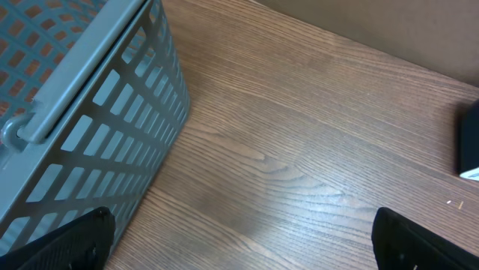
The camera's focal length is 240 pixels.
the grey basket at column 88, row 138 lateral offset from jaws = Left by 104 mm.
